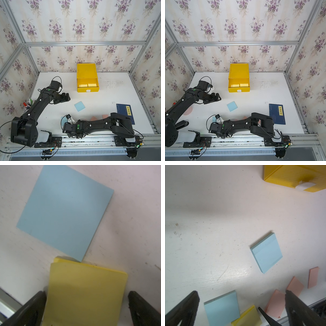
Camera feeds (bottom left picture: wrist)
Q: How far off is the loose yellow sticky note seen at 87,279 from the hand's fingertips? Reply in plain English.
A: Straight-line range from the fingertips to the loose yellow sticky note seen at 87,279: 2.4 cm.
